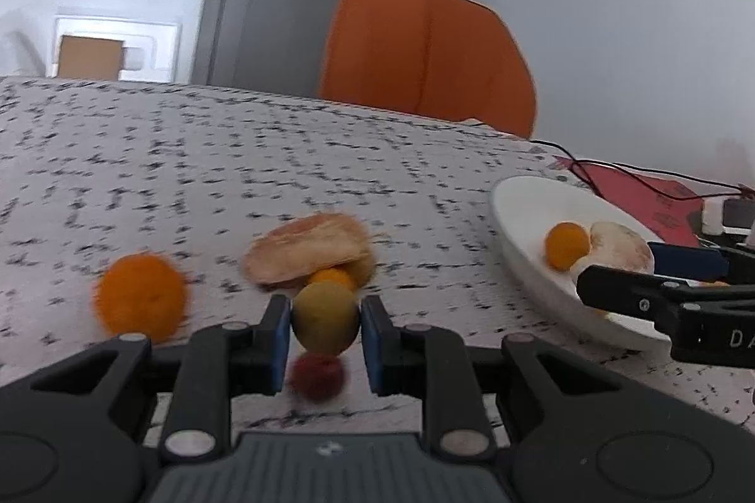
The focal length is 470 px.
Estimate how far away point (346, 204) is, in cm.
33.6
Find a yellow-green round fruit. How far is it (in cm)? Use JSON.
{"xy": [324, 313], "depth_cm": 13.9}
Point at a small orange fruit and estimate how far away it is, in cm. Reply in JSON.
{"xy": [142, 293], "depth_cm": 17.7}
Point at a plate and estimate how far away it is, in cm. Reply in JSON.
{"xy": [526, 205], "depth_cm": 36.6}
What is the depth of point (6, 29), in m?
1.32
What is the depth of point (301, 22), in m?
1.63
